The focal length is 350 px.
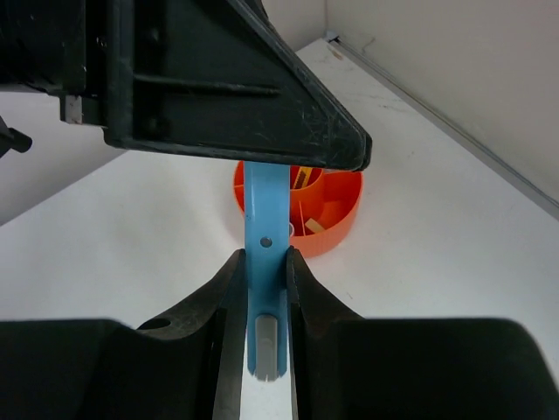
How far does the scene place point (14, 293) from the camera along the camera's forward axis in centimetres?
46.7

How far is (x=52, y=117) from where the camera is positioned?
1.605ft

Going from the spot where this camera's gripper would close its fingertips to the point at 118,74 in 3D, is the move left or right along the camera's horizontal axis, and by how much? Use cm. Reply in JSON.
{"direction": "left", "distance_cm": 4.7}

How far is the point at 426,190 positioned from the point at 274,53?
416 millimetres

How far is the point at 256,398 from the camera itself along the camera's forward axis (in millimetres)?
379

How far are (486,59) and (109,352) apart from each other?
520mm

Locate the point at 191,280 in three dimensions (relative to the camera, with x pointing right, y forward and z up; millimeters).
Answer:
(-117, 449, -88)

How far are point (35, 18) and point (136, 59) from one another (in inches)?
2.11

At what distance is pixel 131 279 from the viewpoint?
0.458m

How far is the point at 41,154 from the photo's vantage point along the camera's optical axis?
517 mm

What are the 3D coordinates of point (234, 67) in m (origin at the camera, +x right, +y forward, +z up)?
(-0.015, 0.112, 0.047)

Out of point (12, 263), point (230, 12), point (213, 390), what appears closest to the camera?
point (213, 390)

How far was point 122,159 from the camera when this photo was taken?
554 millimetres

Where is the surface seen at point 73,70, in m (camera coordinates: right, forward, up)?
(-0.070, 0.115, 0.048)

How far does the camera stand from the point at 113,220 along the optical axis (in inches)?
19.81

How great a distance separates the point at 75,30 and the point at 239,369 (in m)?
0.120

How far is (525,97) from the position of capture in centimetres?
41.4

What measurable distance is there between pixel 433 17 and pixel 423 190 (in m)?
0.229

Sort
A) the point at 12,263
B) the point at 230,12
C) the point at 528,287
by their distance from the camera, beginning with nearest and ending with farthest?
1. the point at 230,12
2. the point at 528,287
3. the point at 12,263

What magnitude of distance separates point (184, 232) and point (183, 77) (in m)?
0.389

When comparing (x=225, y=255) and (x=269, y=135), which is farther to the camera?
(x=225, y=255)

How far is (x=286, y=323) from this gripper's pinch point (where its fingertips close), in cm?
2.8

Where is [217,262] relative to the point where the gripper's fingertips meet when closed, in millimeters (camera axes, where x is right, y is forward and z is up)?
(-80, 308, -47)

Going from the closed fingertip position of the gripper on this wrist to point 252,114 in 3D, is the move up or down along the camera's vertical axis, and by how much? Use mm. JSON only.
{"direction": "up", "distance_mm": 52}

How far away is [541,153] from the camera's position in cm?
43.9

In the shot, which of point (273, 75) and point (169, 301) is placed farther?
point (169, 301)
